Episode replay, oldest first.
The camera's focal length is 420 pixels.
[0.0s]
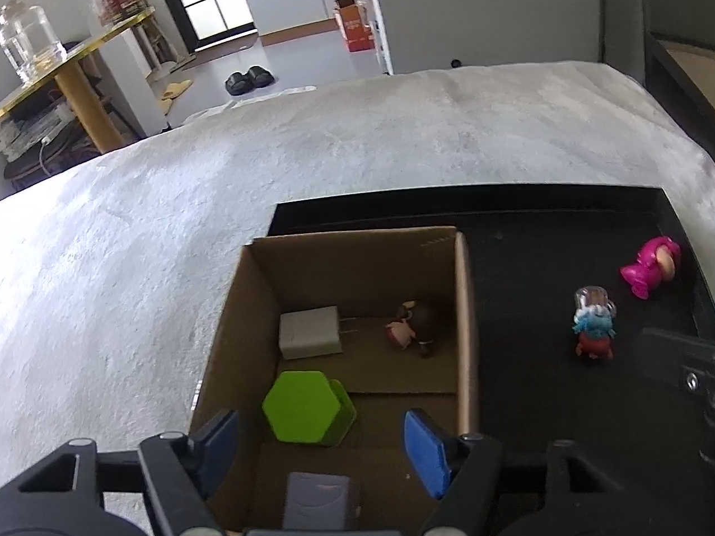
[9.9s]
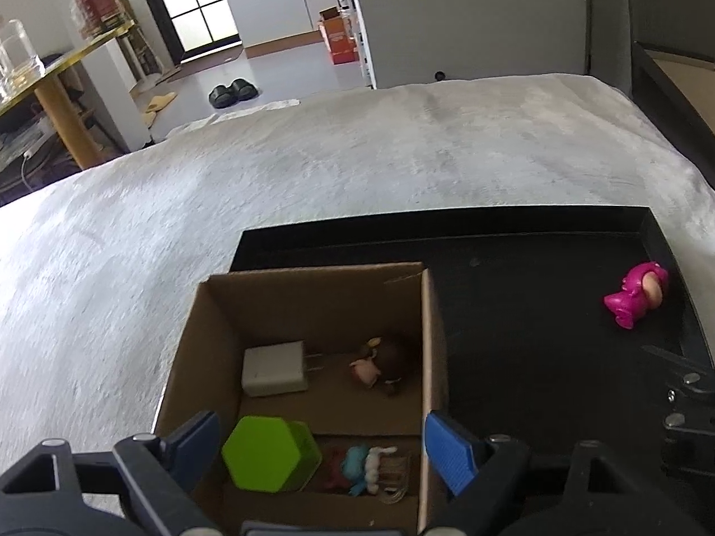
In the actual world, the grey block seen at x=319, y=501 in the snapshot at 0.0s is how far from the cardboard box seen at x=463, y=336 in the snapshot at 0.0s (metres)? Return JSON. {"answer_m": 0.116}
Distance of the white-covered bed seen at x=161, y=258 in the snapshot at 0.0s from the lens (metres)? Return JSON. {"answer_m": 0.453}
